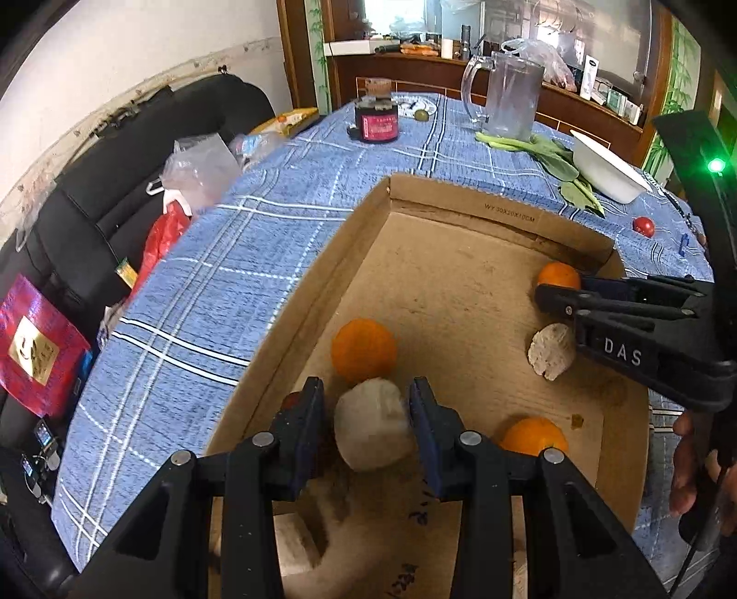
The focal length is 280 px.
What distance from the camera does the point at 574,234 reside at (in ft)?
0.578

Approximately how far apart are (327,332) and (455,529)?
5.24 inches

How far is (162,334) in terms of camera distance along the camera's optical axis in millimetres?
168

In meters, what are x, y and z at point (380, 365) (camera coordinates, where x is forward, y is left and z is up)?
(0.135, -0.006, -0.027)

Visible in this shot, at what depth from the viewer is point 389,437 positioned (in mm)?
101

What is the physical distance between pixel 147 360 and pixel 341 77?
4.110 feet

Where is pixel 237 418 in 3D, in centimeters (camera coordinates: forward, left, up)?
(11.5, 6.0, -5.0)

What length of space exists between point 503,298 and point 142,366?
0.261 m

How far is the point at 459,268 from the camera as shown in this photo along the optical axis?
196mm

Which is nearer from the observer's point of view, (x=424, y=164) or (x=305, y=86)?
(x=424, y=164)

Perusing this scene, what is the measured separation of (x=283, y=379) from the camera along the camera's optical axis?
143mm

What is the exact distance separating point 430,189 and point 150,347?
0.808 ft

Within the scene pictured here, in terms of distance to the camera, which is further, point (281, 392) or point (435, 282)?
point (435, 282)

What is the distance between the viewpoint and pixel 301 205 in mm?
247

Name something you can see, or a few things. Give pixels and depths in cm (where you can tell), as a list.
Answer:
- orange [363,349]: 13.4 cm
- open cardboard box [460,202]: 20.5 cm
- black sofa [115,184]
- whitish round fruit [371,425]: 10.3 cm

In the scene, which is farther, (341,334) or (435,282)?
(435,282)

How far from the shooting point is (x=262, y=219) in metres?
0.238

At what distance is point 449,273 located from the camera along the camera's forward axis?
193mm
